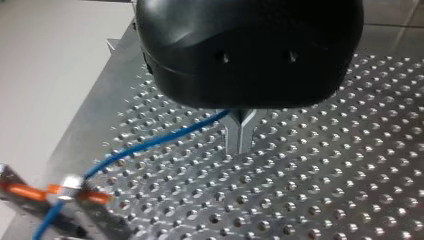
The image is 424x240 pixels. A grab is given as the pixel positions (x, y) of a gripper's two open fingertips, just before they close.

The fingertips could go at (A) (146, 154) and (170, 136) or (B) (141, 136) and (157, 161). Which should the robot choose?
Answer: B

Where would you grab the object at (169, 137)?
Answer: [[146, 137], [155, 158]]

